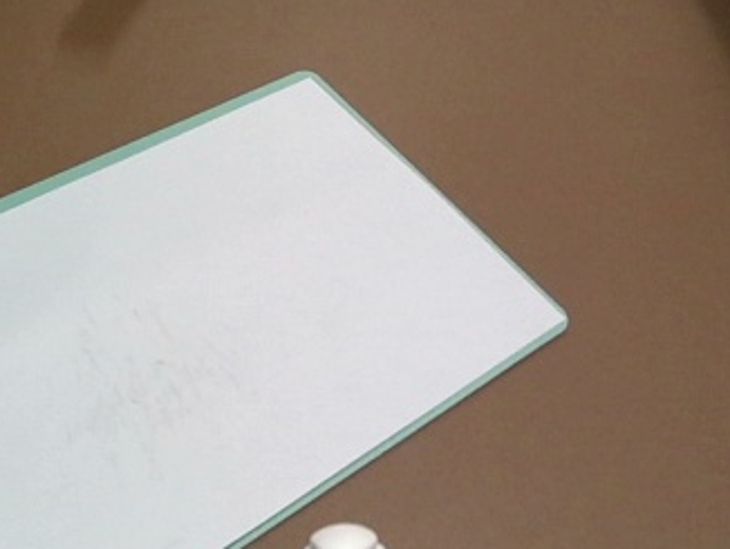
(1) What's the camera's distance to the surface at (155, 254)?
Solution: approx. 42.3 cm
(2) Estimate the depth separation of the surface at (135, 265) relative to the surface at (659, 496).
Solution: approx. 6.1 cm
(3) i need the depth for the surface at (285, 92)
Solution: approx. 50.1 cm
(4) Which is nearer to the camera, would you say: the surface at (162, 393) or the surface at (621, 187)?
Solution: the surface at (162, 393)
(5) please estimate depth for the surface at (216, 382)
Solution: approx. 38.0 cm
